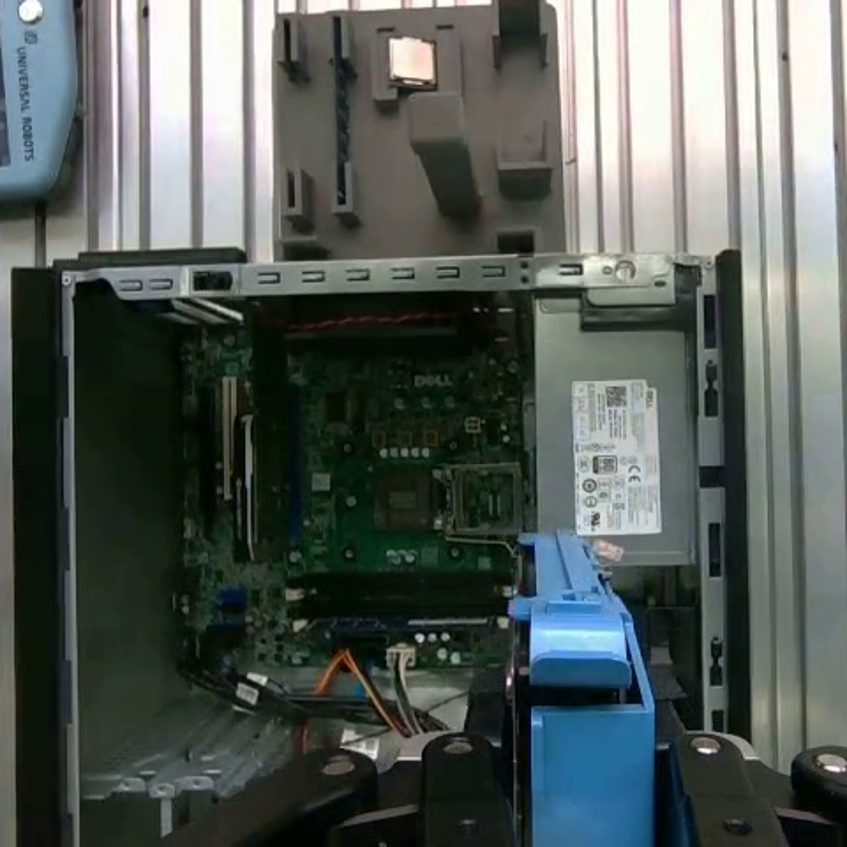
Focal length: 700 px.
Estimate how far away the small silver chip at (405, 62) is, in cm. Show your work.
True size ≈ 3.3 cm
Endpoints: (389, 62), (434, 62)
Size in pixels = 434 - 389 = 45 px
Depth = focal length · true size / size in pixels = 700 · 3.3 / 45 = 51.3 cm
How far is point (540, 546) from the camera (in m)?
0.220
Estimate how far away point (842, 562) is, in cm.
51.1
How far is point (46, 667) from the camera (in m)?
0.340
